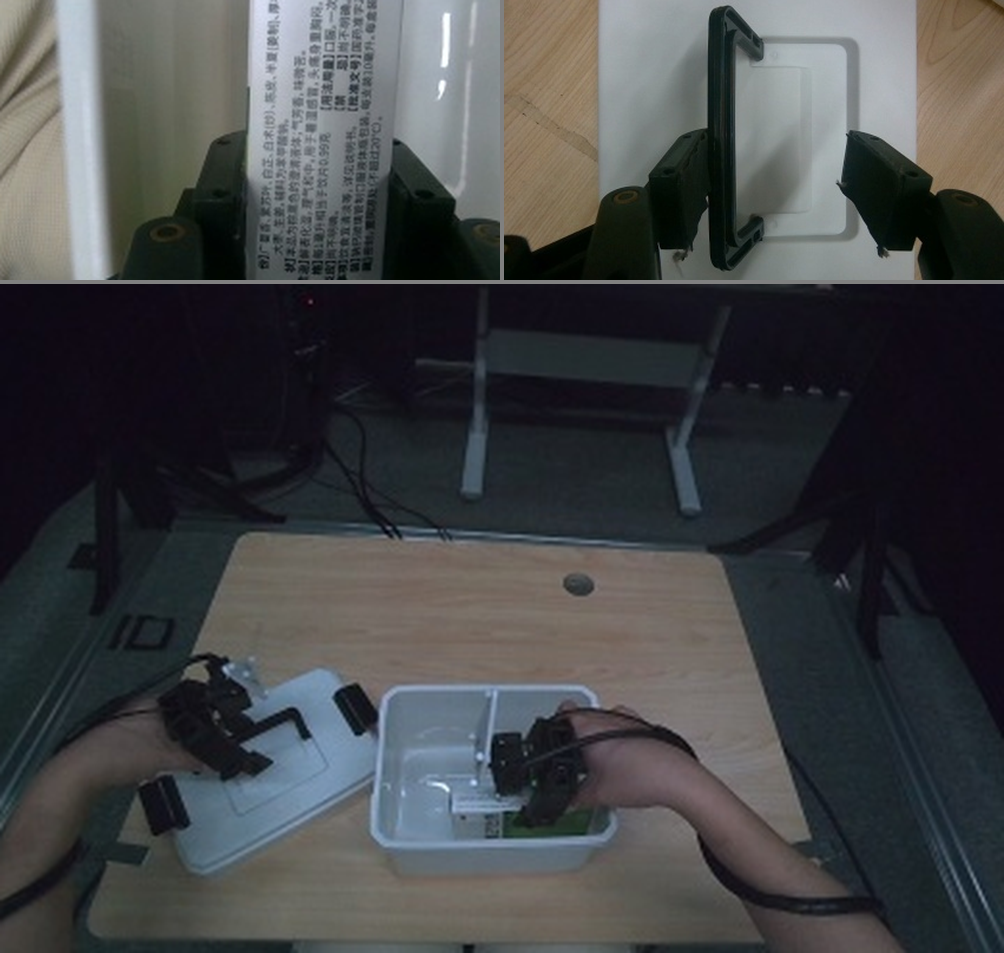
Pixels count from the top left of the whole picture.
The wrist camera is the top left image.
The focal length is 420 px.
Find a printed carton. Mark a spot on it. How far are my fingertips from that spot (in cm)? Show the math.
Where the fingertips would meet: pixel (296, 171), depth ≈ 11.2 cm
Printed carton: pixel (323, 98), depth ≈ 8.2 cm
Ahead = object depth − fingertip depth = 8.2 − 11.2 = -3.0 cm
Right of the fingertips ≈ 0.3 cm
Down from the fingertips ≈ -1.6 cm
Straight-line distance = √(ahead² + right² + down²) = √((-3.0)² + 0.3² + (-1.6)²) = 3.4 cm
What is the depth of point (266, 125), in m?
0.083
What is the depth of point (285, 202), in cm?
8.5
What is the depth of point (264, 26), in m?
0.080
